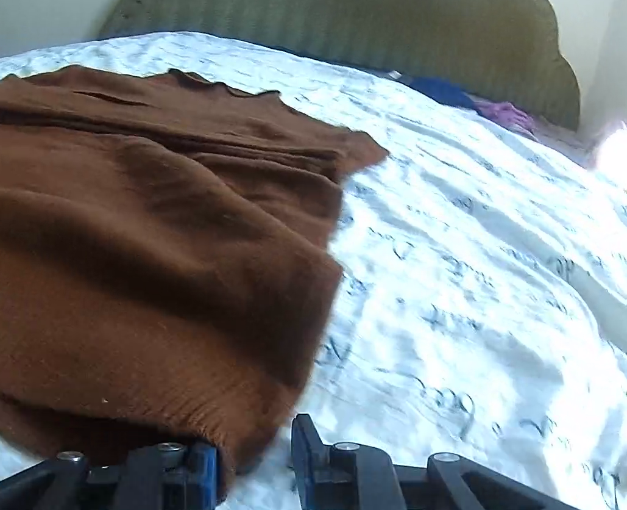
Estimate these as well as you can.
<question>Estimate how far from the lens pixel (566, 492) is. [millimetres] Roughly is fine.</question>
<answer>Around 157 millimeters.</answer>
<question>What is the distance between the camera and pixel (241, 118)? [millimetres] Roughly is fine.</question>
<answer>Around 455 millimeters.</answer>
<question>So how far is pixel (14, 255) from pixel (150, 89)? [millimetres] Roughly is fine.</question>
<answer>Around 412 millimeters.</answer>
<question>What's the distance to pixel (270, 27) from the camera position? [millimetres] Roughly is fine.</question>
<answer>Around 1305 millimeters.</answer>
<question>Any idea how far pixel (566, 492) is from pixel (486, 456)? [millimetres] Roughly is fine.</question>
<answer>Around 43 millimeters.</answer>
<question>which one is more distant pixel (486, 456) or pixel (364, 357)</question>
<answer>Pixel (364, 357).</answer>
<question>From where this photo was taken, how far away is pixel (150, 89)? [millimetres] Roughly is fine.</question>
<answer>Around 517 millimeters.</answer>
